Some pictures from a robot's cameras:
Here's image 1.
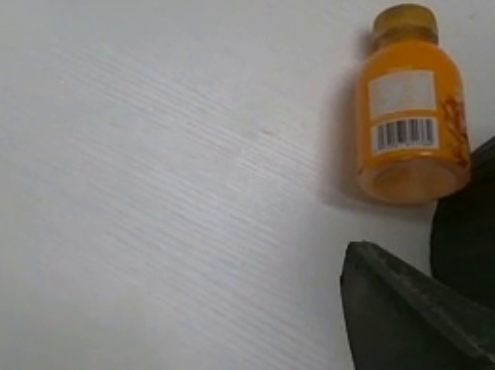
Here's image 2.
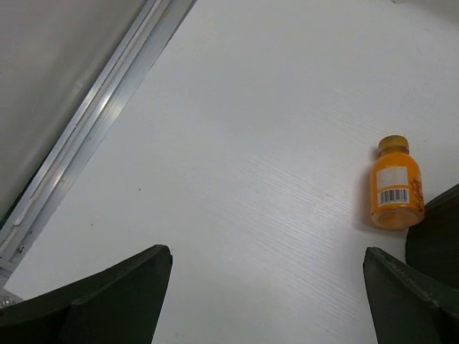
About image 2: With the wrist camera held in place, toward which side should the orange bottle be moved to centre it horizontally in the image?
left

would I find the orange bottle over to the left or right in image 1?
right

